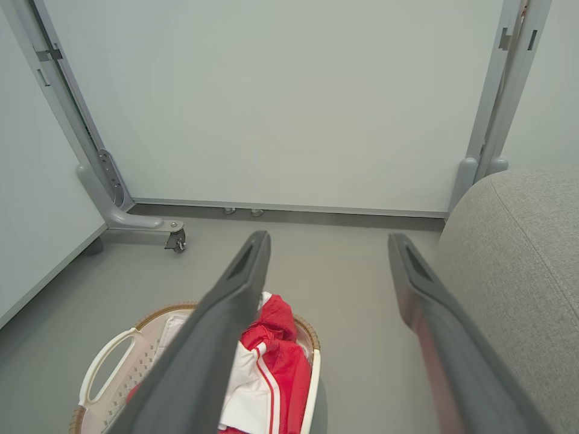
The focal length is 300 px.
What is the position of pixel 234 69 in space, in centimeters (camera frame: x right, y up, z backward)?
(-12.3, 33.9, -71.1)

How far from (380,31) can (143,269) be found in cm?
82.5

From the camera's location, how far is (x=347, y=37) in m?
0.62

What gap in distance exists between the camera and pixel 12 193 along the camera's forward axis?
65.1cm

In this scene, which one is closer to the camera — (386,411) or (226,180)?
(386,411)

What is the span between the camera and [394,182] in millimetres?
764

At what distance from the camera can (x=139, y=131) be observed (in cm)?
86.7

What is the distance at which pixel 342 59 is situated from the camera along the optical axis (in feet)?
2.11

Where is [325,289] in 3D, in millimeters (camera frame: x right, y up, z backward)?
(90, -179, -709)

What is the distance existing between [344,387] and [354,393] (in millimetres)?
21

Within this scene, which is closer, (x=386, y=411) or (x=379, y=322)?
(x=386, y=411)

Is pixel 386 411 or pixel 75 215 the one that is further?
pixel 75 215

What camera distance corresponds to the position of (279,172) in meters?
0.83

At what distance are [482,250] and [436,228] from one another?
53.6cm

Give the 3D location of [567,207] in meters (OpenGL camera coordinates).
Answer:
(0.318, 0.012, -0.299)

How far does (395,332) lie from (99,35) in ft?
3.14

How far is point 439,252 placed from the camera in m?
0.51

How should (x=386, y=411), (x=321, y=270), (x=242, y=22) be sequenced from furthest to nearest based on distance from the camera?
1. (x=321, y=270)
2. (x=242, y=22)
3. (x=386, y=411)

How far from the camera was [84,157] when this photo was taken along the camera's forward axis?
825mm

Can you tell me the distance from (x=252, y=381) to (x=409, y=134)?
2.030ft

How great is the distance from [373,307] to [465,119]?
47.7 centimetres

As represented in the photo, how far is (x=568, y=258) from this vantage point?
0.25 m

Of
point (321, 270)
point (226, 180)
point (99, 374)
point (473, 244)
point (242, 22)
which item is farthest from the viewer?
point (226, 180)
